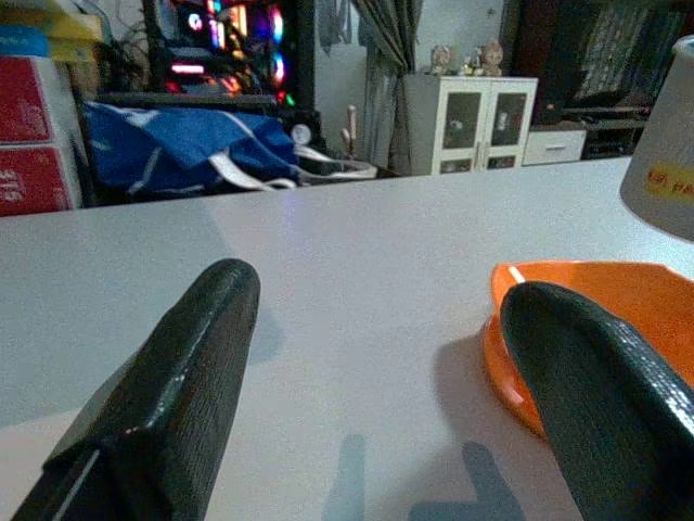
> How far away does the surface at <178, 378> sit from the point where this was shot? Roughly is fine. Answer in a sentence.
Relative to the camera, the surface at <178, 378> sits at a depth of 0.06 m.
> Which is the more faraway one, the surface at <239, 141> or the surface at <572, 477>? Answer in a sentence.
Of the surface at <239, 141> and the surface at <572, 477>, the camera is farther from the surface at <239, 141>.
> Are the camera and the surface at <515, 418> separated by more than 0.6 m?
nope
> Let me know the depth of the surface at <331, 502>. Roughly is fine. Answer in a sentence.
From the viewpoint of this photo, the surface at <331, 502> is 0.22 m away.
> I'd like to know which is nearer the camera: the surface at <93, 160> or the surface at <368, 385>. Answer in a sentence.
Of the surface at <93, 160> and the surface at <368, 385>, the lower depth value goes to the surface at <368, 385>.
> Find the distance between the surface at <331, 502> and the surface at <178, 378>. Roughly is fine. Answer in a sentence.
The distance from the surface at <331, 502> to the surface at <178, 378> is 0.19 m.
